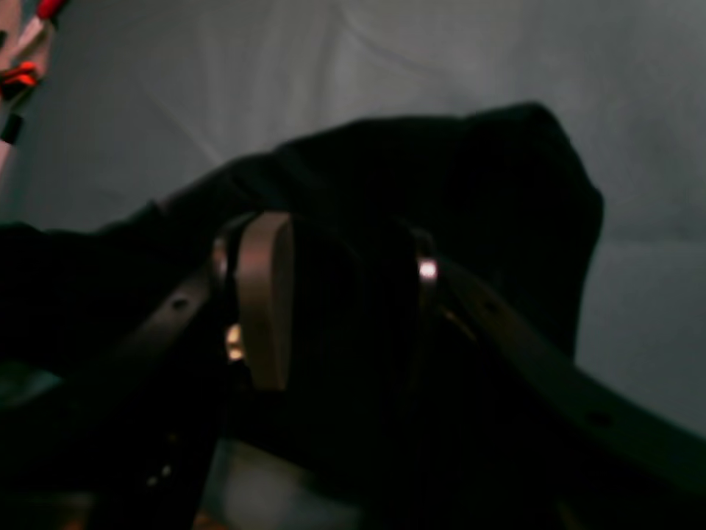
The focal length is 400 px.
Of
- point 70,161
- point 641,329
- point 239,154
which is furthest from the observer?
point 70,161

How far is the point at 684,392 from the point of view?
0.469 ft

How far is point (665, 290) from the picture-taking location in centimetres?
15.0

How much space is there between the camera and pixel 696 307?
0.145 m

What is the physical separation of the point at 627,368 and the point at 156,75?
395 mm

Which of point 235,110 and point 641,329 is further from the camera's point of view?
point 235,110

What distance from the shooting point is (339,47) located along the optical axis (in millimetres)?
251

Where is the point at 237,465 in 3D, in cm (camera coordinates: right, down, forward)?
(-6.5, 11.3, 22.4)

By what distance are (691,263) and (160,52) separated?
0.404 meters

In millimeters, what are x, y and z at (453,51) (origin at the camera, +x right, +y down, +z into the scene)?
(51, -110, 210)

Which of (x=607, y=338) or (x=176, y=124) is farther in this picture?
(x=176, y=124)

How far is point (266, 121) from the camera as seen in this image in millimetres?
272

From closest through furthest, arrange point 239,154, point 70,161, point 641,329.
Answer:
point 641,329
point 239,154
point 70,161

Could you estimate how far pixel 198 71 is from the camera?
31.9cm

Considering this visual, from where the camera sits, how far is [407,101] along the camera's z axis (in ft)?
0.722

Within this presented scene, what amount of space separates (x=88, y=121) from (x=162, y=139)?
0.137 metres

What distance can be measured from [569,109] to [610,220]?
0.053 m

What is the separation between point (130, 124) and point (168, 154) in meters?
0.074

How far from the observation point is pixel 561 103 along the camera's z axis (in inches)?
7.05

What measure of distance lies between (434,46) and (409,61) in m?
0.015

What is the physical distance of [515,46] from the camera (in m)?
0.194

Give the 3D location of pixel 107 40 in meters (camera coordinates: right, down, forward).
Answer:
(-0.257, -0.234, 0.406)

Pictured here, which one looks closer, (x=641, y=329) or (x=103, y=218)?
(x=641, y=329)
